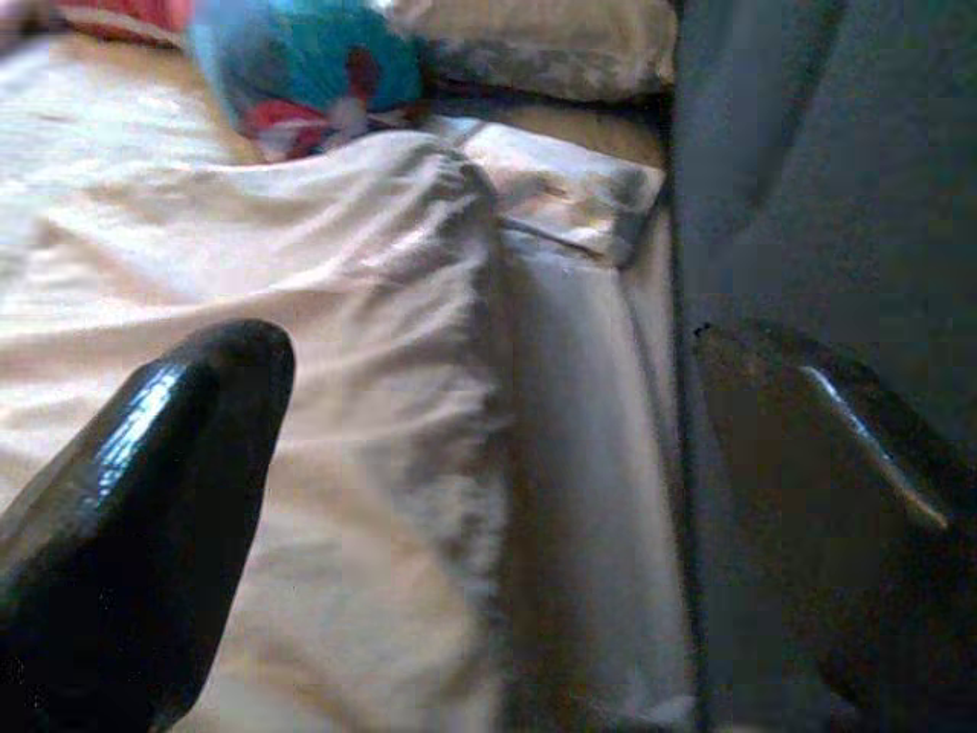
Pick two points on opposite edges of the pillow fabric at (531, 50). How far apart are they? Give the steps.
Actual size: about 29.1 cm
Edges: (426, 50), (673, 50)
Size in the image = 673 - 426 = 247 px
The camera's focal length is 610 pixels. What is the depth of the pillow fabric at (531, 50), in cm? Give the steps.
Distance from the camera = focal length * actual size / size in the image = 610 * 29.1 / 247 = 71.9 cm
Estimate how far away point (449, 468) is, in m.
0.29
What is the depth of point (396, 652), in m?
0.22
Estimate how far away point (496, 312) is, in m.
0.42
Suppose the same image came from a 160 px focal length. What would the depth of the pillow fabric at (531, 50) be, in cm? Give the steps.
Distance from the camera = focal length * actual size / size in the image = 160 * 29.1 / 247 = 18.9 cm
